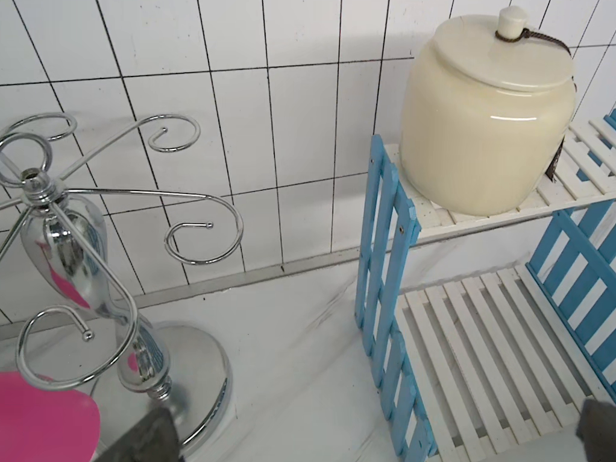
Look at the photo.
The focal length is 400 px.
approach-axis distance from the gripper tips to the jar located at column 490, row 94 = 195 mm.
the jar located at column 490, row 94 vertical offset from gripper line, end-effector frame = Up by 22 mm.
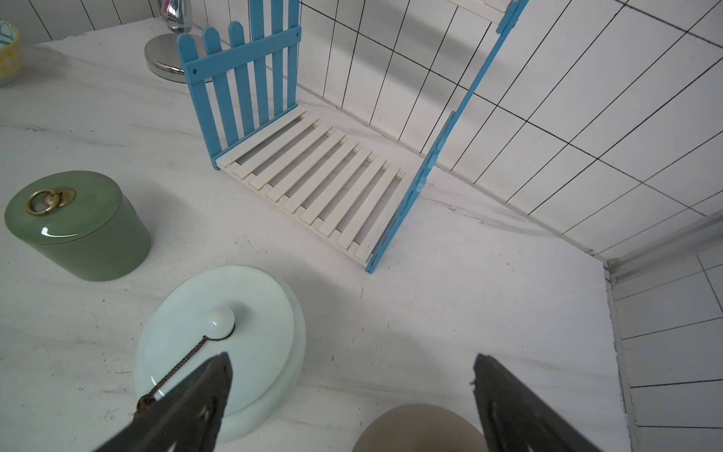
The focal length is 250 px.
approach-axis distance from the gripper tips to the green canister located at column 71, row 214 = 144 mm.
